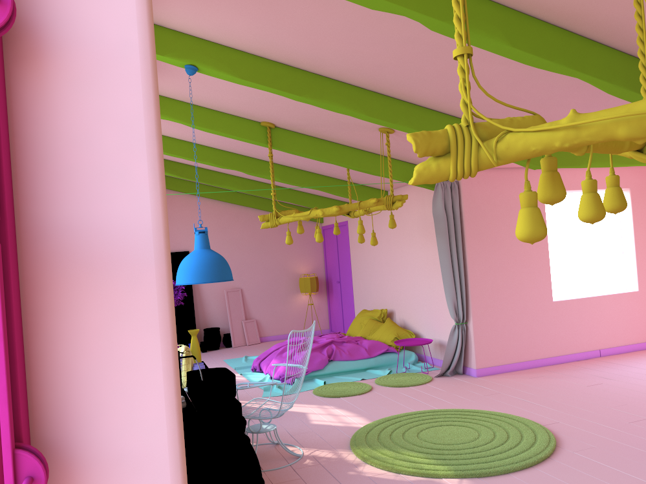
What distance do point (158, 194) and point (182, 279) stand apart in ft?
14.2

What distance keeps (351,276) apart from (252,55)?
730 centimetres

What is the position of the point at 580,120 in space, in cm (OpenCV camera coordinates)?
(78, -37, 175)

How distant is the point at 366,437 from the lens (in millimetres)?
5622

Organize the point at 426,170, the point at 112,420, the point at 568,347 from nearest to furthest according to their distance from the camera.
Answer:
the point at 112,420 → the point at 426,170 → the point at 568,347

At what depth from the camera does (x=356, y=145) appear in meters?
7.81

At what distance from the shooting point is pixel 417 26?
4401mm

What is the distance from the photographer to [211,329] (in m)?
12.4

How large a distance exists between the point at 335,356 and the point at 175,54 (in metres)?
5.36

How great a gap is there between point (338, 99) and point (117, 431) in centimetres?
519

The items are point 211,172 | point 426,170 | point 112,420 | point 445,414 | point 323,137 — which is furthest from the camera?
point 211,172

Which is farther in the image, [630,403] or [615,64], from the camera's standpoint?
[630,403]

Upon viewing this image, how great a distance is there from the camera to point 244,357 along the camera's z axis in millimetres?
11036

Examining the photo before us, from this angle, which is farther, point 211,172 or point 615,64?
point 211,172

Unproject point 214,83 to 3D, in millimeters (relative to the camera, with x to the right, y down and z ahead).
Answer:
(-1205, -1755, 6381)

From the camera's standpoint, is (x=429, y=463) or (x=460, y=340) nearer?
(x=429, y=463)

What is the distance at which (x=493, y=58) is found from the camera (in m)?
4.70

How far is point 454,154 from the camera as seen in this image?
1974 millimetres

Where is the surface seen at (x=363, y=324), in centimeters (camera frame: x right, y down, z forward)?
(73, 148, 1028)

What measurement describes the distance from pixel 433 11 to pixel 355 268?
8.46 meters

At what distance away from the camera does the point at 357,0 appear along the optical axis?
12.1 feet

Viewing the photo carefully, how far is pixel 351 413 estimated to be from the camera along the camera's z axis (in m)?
6.64

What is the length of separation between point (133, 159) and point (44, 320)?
25 cm
